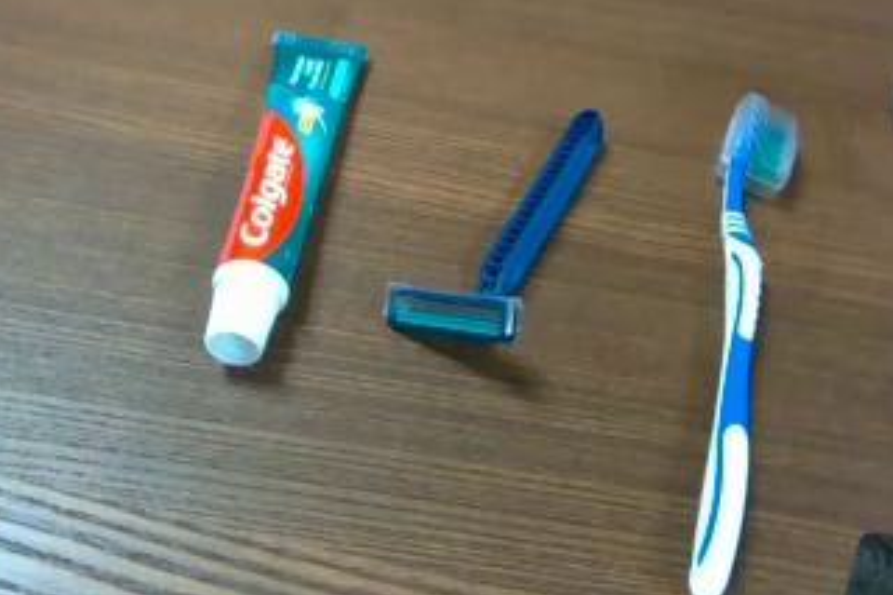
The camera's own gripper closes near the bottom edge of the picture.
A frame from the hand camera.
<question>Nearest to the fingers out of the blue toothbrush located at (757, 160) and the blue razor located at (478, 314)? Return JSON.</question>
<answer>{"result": "blue razor"}</answer>
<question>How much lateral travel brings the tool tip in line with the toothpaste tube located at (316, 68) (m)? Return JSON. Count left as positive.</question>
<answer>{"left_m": 0.03}</answer>
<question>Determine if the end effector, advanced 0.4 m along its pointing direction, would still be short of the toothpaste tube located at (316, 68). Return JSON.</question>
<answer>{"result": false}</answer>
